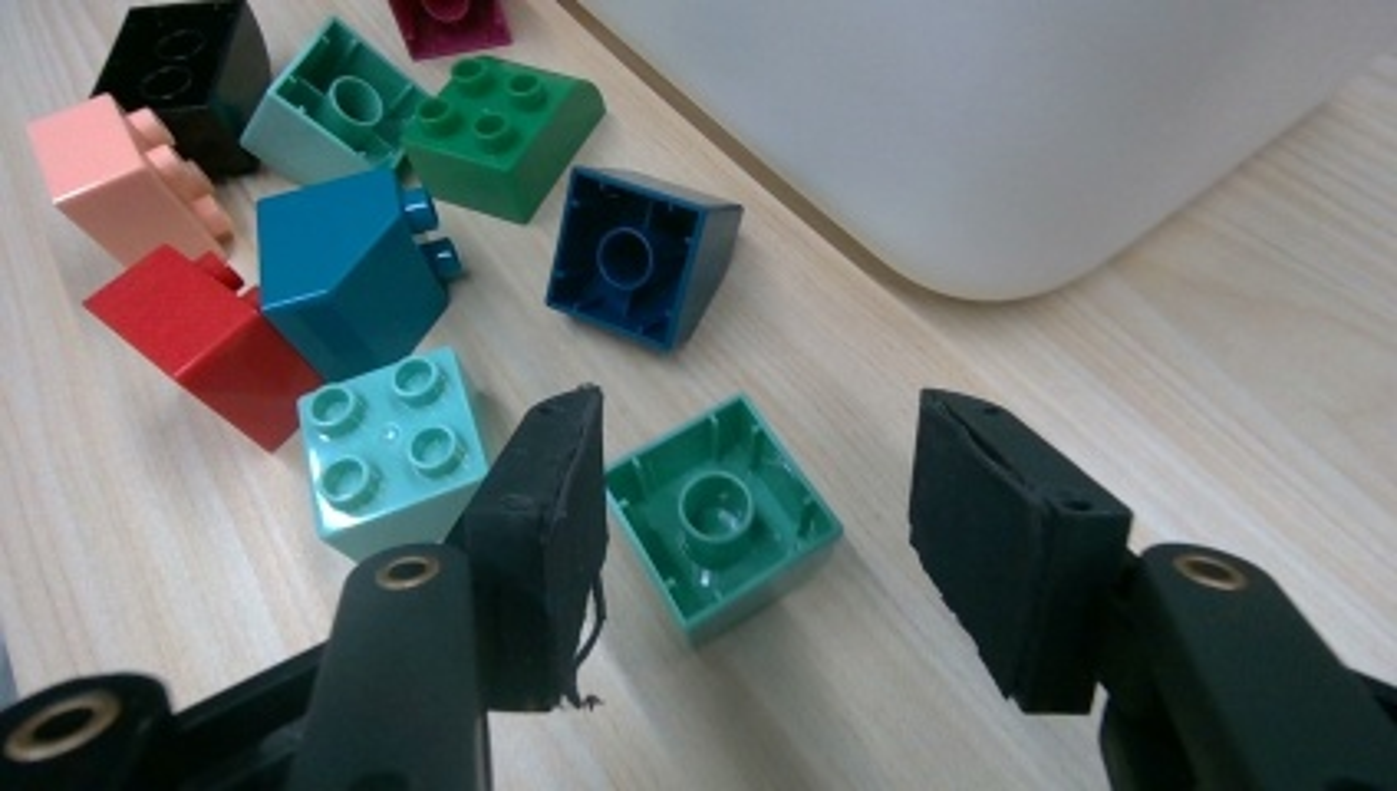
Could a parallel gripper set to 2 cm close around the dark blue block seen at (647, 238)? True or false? false
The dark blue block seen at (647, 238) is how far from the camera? ~15 cm
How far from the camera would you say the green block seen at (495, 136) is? ~17 cm
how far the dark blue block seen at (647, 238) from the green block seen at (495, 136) ~5 cm
